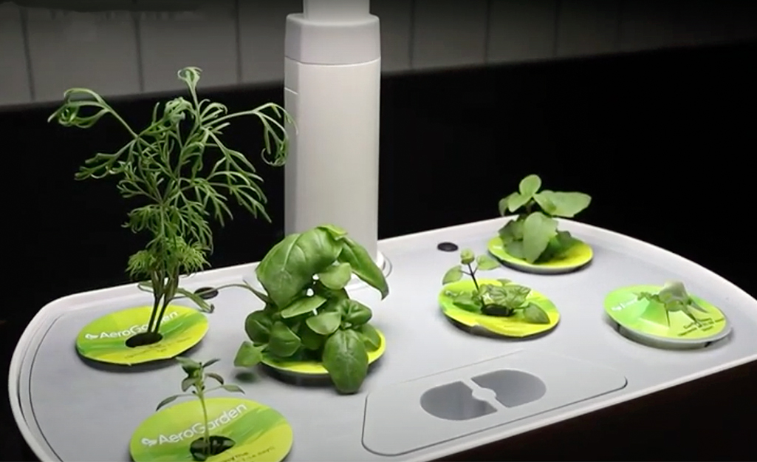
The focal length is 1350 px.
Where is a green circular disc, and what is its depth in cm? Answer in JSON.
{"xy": [135, 321], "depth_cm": 61.7}
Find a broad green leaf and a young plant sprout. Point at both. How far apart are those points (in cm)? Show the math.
Broad green leaf: pixel (296, 264), depth ≈ 57.4 cm
Young plant sprout: pixel (178, 181), depth ≈ 56.9 cm
Offset in the image plane ≈ 6.1 cm
Depth offset = 57.4 − 56.9 = 0.5 cm
Distance = √(offset in the image plane² + depth offset²) = √(6.1² + 0.5²) = 6.1 cm
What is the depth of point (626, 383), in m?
0.574
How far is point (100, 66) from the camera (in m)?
0.713
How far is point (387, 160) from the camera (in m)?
0.804
